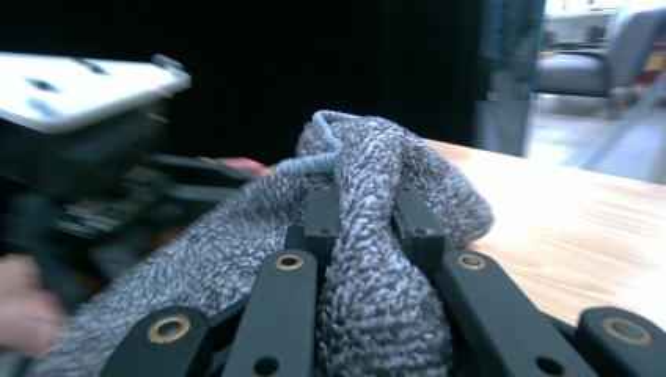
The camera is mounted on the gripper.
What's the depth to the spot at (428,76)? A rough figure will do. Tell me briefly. About 1.4 m from the camera.
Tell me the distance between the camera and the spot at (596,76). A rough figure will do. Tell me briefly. Around 2.5 m.
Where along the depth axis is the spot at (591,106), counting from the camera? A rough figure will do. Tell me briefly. Roughly 2.8 m.
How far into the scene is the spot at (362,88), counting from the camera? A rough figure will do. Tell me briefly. 1.5 m, roughly.
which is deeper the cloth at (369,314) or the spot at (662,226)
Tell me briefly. Farther: the spot at (662,226)
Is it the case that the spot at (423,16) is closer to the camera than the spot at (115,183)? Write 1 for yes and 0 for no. 0
